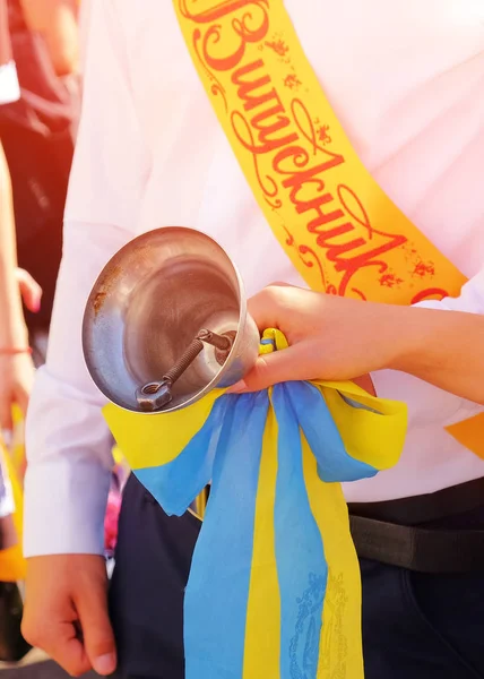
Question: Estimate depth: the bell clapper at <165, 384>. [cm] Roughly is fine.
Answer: about 83 centimeters

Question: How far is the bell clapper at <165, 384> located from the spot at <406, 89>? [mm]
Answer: about 350 millimeters

